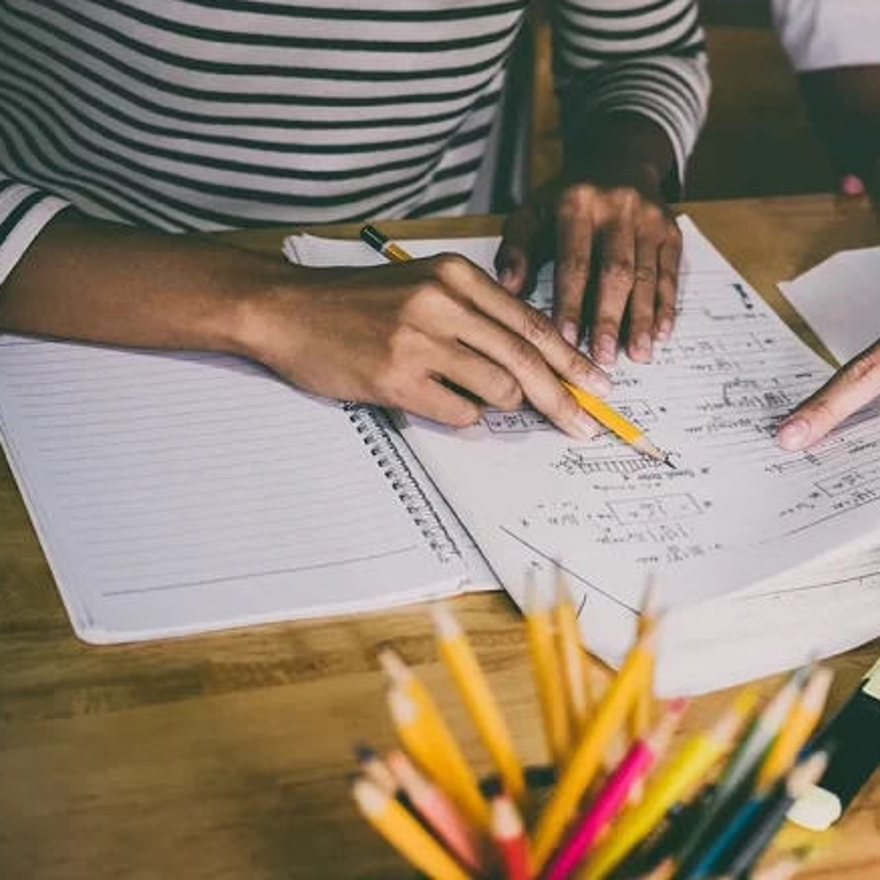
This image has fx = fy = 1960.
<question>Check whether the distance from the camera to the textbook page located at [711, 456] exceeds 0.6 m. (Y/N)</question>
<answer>Y</answer>
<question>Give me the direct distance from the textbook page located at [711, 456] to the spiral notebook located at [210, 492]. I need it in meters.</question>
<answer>0.190 m</answer>
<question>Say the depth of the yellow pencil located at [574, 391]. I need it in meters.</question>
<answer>0.774 m</answer>
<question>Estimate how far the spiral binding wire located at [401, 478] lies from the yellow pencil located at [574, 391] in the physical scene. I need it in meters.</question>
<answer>0.079 m</answer>
